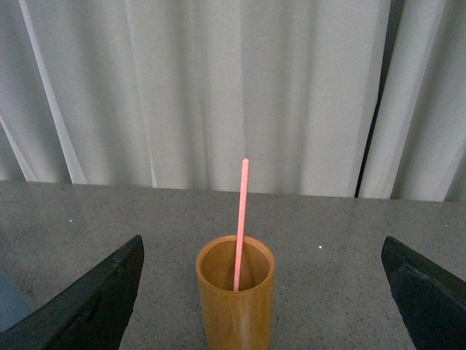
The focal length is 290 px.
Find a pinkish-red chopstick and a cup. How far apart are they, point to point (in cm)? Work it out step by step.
Pinkish-red chopstick: at (246, 178), depth ≈ 30.4 cm
Cup: at (237, 317), depth ≈ 27.4 cm
Offset across the image ≈ 13.3 cm
Depth offset = 30.4 - 27.4 = 3.0 cm
Total distance = sqrt(offset across the image^2 + depth offset^2) = sqrt(13.3^2 + 3.0^2) = 13.6 cm
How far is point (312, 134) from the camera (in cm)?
57.4
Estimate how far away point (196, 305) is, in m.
0.398
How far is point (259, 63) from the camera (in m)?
0.507
